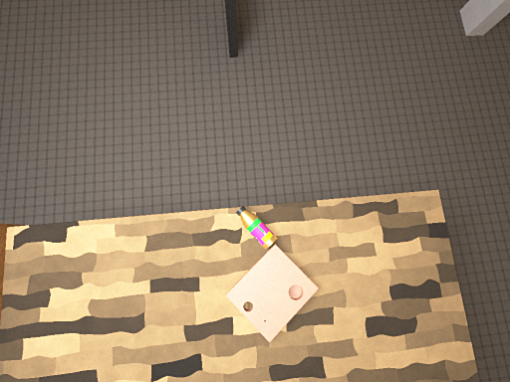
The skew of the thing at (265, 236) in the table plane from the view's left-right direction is 47°.
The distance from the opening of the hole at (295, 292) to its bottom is 1.0 inches.
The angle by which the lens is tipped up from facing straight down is 10°.
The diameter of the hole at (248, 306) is 1.1 inches.
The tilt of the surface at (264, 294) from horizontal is 0°.
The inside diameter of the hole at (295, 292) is 1.7 inches.
